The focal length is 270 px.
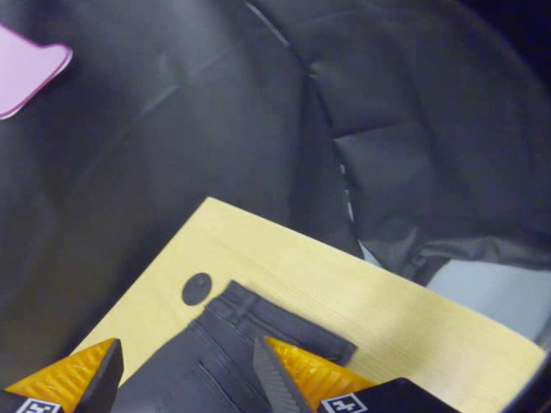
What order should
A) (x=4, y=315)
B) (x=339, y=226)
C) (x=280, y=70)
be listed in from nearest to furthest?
(x=4, y=315)
(x=280, y=70)
(x=339, y=226)

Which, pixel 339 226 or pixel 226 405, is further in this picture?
pixel 339 226

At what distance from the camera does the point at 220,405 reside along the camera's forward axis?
0.618ft

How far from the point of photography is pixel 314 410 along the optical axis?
66mm

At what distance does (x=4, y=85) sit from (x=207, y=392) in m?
0.53

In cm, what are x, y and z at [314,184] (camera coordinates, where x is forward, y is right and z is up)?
(73.2, 10.9, 6.9)

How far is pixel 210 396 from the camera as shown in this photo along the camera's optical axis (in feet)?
0.66

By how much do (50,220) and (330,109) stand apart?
2.278 feet

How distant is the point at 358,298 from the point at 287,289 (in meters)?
0.08

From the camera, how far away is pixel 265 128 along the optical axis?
54.5 cm

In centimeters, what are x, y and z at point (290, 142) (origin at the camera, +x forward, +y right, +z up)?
(59.9, 4.0, 16.5)

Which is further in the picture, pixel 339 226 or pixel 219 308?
pixel 339 226

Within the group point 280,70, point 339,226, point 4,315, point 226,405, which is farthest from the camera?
point 339,226

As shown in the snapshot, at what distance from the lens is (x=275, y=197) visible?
24.35 inches

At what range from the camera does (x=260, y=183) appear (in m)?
0.58

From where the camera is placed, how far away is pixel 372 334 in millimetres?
206

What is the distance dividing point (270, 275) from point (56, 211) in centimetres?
32.9

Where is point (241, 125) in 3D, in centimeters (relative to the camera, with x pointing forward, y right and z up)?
(50.5, -5.9, 18.2)

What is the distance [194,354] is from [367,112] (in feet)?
2.29

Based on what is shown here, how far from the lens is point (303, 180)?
681mm

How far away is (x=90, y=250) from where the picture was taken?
35.1 centimetres

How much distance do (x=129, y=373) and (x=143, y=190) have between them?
0.34 m
